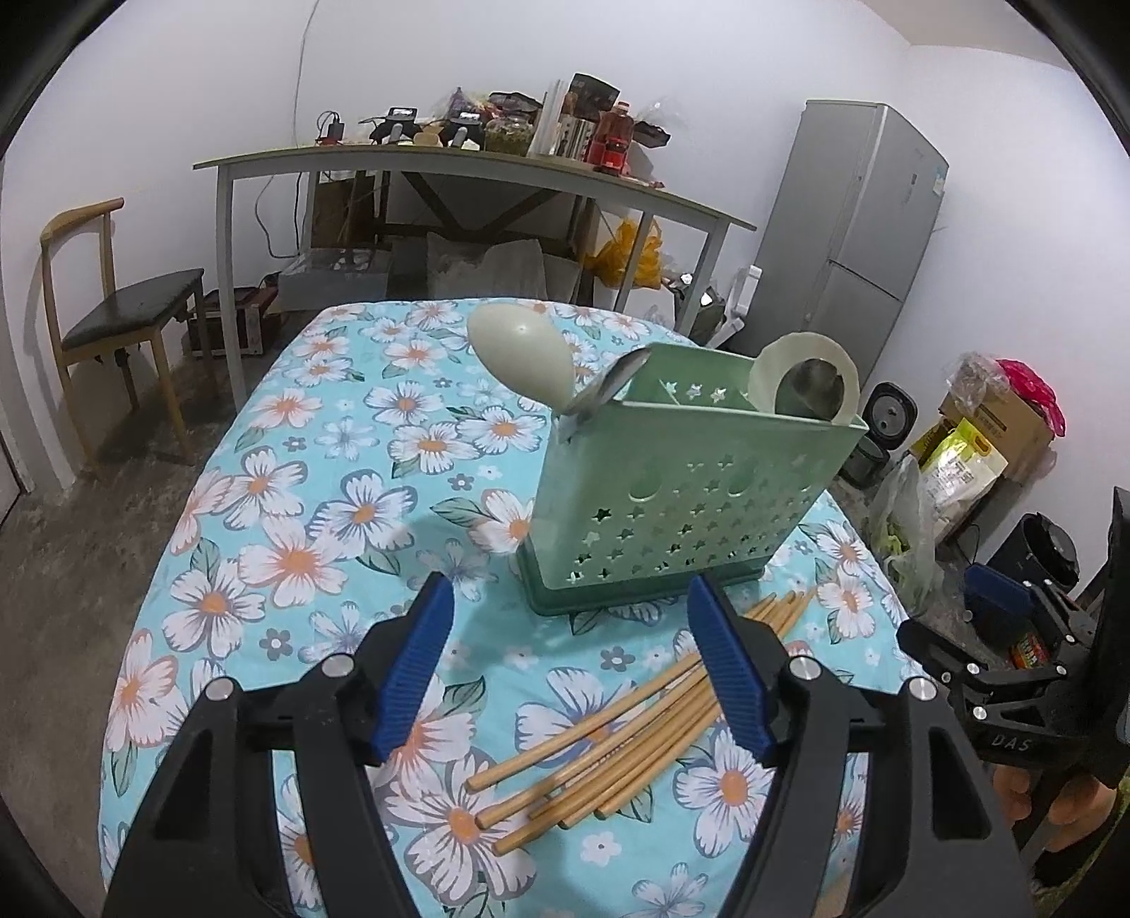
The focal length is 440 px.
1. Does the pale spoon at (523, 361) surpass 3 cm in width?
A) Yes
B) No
A) Yes
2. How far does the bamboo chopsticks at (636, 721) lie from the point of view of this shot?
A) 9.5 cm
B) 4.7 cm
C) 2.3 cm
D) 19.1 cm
D) 19.1 cm
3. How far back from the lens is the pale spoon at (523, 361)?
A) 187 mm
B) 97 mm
A) 187 mm
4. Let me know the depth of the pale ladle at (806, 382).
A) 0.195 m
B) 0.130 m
A) 0.195 m
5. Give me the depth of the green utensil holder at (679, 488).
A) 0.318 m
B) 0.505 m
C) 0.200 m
C) 0.200 m
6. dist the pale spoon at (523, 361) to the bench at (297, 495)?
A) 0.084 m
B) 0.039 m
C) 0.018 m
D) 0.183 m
D) 0.183 m
